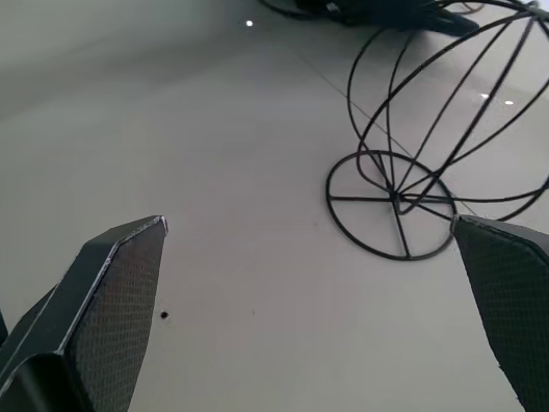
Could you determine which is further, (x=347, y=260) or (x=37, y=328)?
(x=347, y=260)

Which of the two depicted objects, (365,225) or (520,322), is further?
(365,225)

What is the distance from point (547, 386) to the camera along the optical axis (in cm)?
7.3

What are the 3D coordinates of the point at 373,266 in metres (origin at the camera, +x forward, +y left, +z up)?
(0.328, -0.077, -0.048)

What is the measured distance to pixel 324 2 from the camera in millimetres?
512

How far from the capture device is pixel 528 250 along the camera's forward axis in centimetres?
7.8

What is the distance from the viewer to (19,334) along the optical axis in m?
0.058

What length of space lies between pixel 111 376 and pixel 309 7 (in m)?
0.539

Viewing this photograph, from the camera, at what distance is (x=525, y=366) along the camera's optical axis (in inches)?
3.08

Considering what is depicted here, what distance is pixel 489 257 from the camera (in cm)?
9.1

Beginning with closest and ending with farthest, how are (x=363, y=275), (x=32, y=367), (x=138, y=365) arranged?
1. (x=32, y=367)
2. (x=138, y=365)
3. (x=363, y=275)

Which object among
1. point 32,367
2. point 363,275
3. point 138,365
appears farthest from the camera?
point 363,275

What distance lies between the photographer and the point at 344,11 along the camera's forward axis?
19.61 inches

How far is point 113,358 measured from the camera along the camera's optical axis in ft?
0.225

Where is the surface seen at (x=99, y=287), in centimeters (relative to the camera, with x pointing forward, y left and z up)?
(6.5, 2.8, -1.3)

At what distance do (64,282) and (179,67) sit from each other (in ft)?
1.327

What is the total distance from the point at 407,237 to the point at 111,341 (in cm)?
31.2

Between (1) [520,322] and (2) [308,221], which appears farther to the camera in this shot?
(2) [308,221]

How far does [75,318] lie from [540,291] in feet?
0.253

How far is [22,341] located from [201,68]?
1.366 feet

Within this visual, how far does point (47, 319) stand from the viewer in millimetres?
60

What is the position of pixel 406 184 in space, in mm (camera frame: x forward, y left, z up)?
(379, -119, 19)

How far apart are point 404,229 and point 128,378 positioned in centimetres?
31.0
